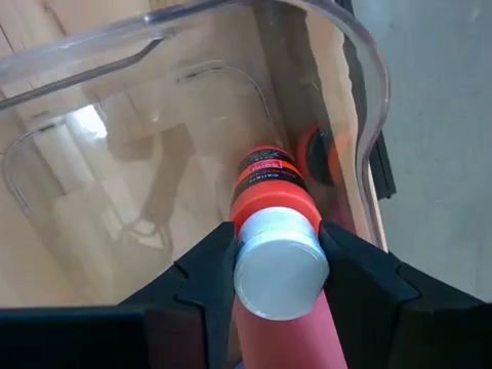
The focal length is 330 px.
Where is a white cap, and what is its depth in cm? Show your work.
Position in the image: (282, 267)
Endpoints: (274, 319), (290, 209)
Span in pixels = √((290 - 274)² + (319 - 209)²) = 111 px
True span ≈ 3.2 cm
Depth = focal length · true span / span in pixels = 330 · 3.2 / 111 = 9.5 cm
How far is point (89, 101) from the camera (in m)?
0.17
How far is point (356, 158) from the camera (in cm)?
18.7
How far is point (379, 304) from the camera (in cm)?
7.0
